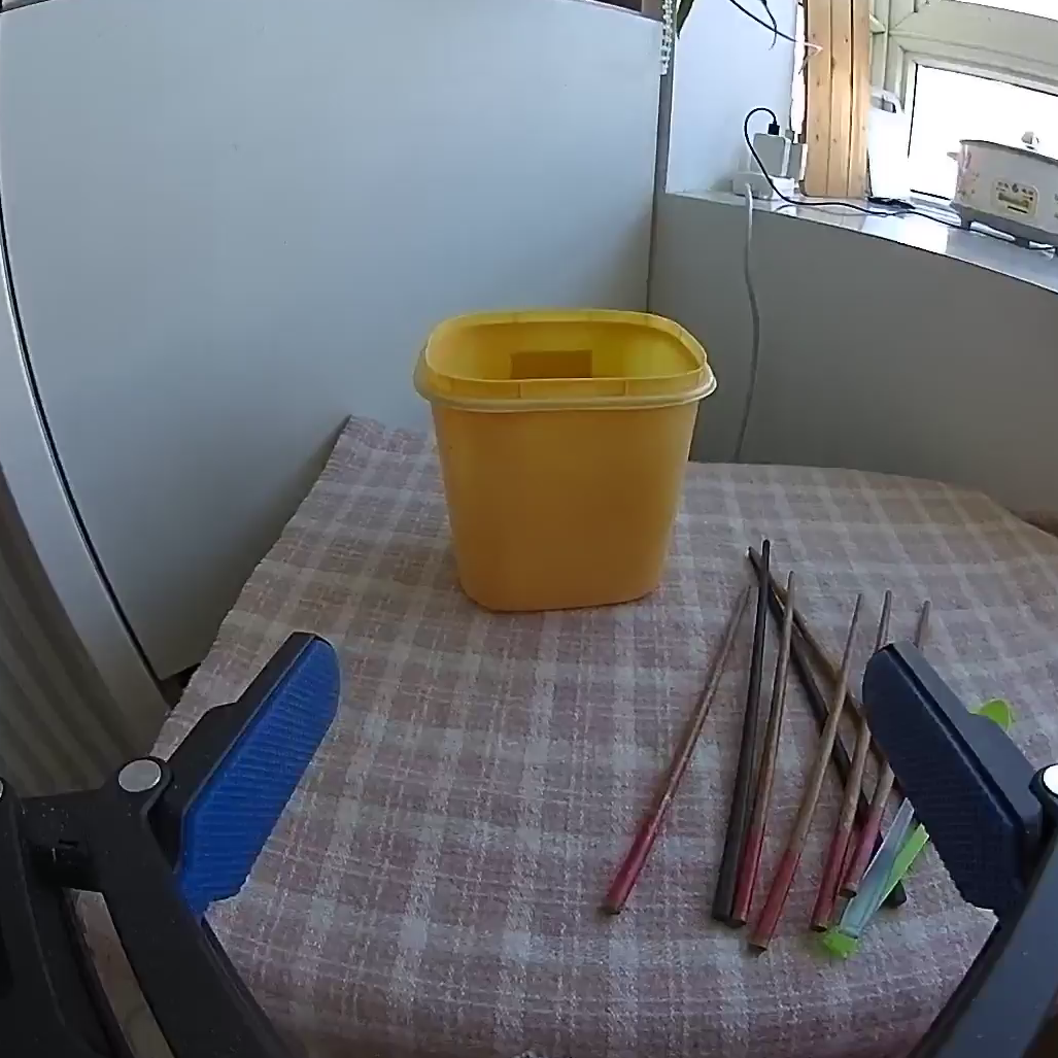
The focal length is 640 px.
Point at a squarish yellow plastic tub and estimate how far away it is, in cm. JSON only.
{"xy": [560, 414], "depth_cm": 27.6}
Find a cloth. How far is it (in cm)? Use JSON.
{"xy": [417, 926], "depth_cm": 18.5}
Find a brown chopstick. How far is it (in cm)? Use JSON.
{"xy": [629, 869], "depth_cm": 21.1}
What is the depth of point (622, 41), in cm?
53.4
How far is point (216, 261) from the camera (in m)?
0.359
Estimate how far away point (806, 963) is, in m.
0.174
